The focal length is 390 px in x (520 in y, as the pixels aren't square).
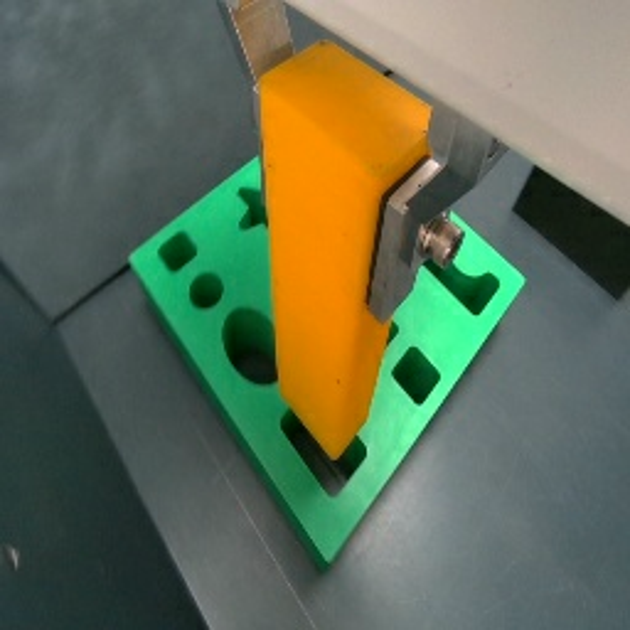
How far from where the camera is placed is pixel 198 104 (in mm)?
379

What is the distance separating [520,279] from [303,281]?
23.7cm

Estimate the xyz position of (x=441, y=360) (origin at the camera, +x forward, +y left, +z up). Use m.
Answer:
(0.280, -0.097, -0.023)

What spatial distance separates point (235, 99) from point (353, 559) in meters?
0.34

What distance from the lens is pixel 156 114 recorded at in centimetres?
36.0

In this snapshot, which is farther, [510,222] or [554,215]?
[510,222]

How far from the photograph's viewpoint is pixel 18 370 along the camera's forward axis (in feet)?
0.82

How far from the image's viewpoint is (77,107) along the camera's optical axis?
32.7 centimetres

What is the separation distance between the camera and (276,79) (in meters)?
0.12

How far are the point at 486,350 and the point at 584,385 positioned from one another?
0.278 ft

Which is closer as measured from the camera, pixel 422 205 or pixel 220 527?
pixel 422 205

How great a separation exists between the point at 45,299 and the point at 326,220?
0.31 metres

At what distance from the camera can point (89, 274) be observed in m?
0.34

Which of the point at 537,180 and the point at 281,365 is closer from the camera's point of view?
the point at 281,365

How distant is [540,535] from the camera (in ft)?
0.92

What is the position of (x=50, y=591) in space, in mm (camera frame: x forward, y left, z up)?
(170, 115, -92)

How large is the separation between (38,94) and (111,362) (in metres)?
0.17

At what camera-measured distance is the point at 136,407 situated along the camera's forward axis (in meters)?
0.31

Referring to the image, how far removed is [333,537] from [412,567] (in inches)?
3.05

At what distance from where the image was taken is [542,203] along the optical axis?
1.261ft

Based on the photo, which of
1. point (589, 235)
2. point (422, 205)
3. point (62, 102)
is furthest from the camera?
point (589, 235)

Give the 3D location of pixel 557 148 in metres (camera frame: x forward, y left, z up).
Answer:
(0.066, -0.044, 0.022)

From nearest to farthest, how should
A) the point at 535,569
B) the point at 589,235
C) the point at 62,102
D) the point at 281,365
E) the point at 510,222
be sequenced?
the point at 281,365, the point at 535,569, the point at 62,102, the point at 589,235, the point at 510,222
